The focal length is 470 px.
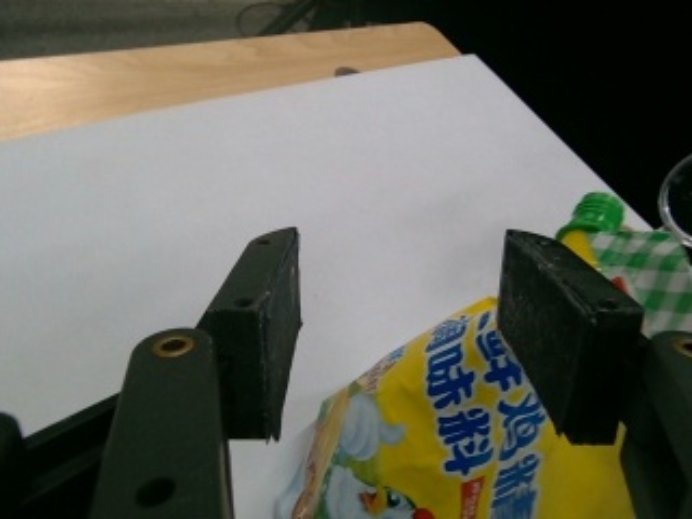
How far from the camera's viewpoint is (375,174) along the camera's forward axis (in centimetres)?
41.5

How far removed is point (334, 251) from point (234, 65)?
0.23 meters

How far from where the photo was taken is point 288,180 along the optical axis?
36.6 centimetres

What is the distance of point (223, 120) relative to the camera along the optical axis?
0.37m

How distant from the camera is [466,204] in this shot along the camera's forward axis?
0.45 m

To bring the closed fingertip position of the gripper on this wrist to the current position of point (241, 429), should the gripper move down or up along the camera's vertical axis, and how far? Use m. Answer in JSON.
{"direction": "down", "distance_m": 0.027}

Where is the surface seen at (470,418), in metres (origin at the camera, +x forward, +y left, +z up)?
(0.164, -0.044, -0.056)

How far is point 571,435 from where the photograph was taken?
80 mm

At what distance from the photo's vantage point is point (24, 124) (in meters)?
0.32

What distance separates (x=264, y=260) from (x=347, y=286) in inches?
9.46

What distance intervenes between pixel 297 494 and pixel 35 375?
0.14 meters

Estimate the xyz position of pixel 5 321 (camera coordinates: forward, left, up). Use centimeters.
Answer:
(23.1, 16.7, -3.0)

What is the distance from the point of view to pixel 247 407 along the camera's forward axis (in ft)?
0.26

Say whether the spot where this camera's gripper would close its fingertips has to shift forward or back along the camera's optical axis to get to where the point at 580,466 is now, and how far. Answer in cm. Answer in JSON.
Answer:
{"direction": "forward", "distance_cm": 2.3}

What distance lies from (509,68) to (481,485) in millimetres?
774

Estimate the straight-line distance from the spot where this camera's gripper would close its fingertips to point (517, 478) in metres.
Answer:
0.09

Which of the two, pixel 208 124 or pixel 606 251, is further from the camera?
pixel 208 124

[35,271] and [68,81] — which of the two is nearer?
[35,271]

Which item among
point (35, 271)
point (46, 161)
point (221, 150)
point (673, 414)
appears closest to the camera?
point (673, 414)

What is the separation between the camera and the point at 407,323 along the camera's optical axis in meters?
0.34

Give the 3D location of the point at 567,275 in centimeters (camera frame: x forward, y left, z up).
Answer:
(8.4, -4.0, -0.3)

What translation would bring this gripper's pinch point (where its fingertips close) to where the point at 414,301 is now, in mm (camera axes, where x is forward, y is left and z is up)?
(240, -39, -29)

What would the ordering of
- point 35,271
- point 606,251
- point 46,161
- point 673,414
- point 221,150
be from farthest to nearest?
point 221,150, point 46,161, point 35,271, point 606,251, point 673,414

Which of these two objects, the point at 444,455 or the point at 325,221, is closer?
the point at 444,455

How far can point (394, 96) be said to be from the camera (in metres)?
0.50

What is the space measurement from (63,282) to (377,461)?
190 millimetres

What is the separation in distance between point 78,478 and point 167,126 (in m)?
0.32
